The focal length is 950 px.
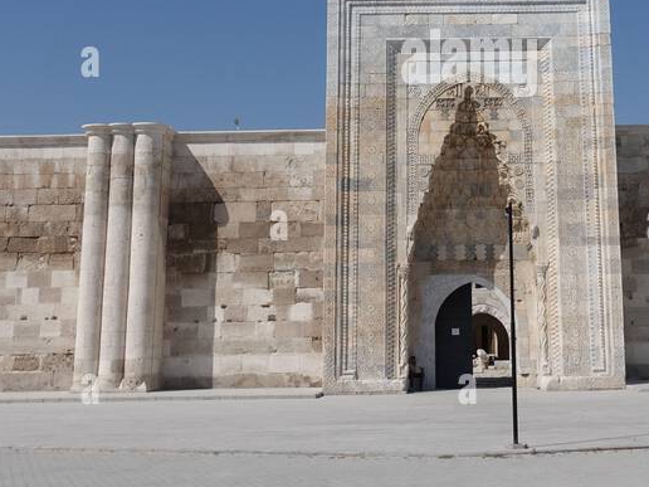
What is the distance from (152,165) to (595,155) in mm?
10159

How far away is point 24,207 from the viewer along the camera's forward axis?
2386 cm

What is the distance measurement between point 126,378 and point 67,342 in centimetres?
211

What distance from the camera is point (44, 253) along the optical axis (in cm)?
2369

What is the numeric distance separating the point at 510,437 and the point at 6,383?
1487 cm

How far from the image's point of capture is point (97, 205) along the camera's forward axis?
74.9 ft

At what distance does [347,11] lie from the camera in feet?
72.2

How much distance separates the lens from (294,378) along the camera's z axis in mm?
22702

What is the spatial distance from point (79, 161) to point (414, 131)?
807cm

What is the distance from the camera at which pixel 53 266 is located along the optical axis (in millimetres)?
23664

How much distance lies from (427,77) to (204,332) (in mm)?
7834

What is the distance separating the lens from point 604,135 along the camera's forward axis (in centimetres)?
2085

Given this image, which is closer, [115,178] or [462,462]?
[462,462]

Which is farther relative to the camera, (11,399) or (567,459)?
(11,399)

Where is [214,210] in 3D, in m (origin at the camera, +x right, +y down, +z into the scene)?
(-2.54, -0.82, 23.19)

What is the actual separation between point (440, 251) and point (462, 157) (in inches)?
88.1

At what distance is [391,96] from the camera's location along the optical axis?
2176cm

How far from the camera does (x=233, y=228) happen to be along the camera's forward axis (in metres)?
23.1

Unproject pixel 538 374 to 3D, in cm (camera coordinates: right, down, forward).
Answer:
(484, 294, 2142)

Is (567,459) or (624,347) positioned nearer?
(567,459)

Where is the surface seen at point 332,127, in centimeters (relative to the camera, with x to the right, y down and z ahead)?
(20, -264, 2166)
